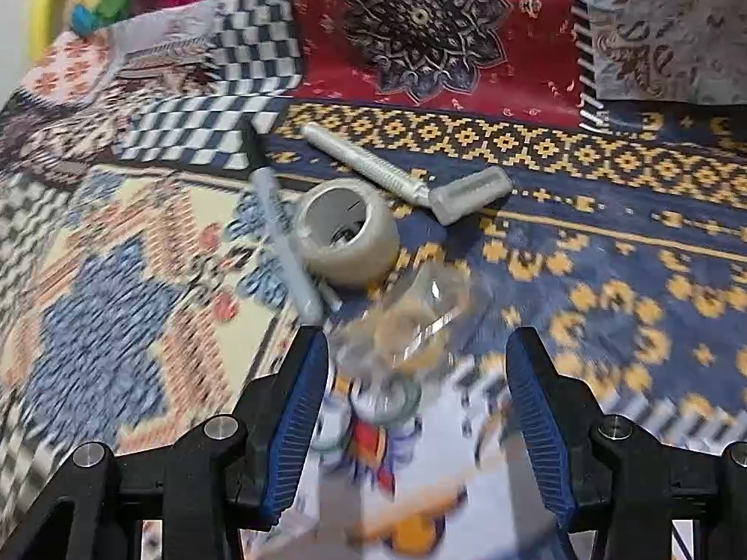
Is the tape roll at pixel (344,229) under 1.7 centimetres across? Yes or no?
No
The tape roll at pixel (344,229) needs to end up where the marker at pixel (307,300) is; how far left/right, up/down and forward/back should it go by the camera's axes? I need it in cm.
Left by 1.5 centimetres; down by 2.7 centimetres; forward by 0.1 centimetres
